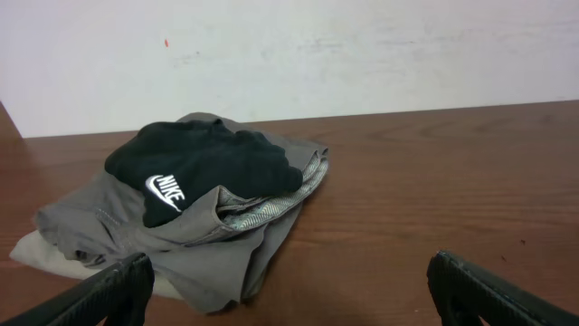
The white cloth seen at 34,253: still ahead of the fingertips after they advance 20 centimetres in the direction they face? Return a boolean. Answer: False
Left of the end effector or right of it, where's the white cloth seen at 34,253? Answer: left
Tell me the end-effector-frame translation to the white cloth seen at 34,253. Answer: Left 26.6 centimetres, down 14.4 centimetres, forward 15.8 centimetres
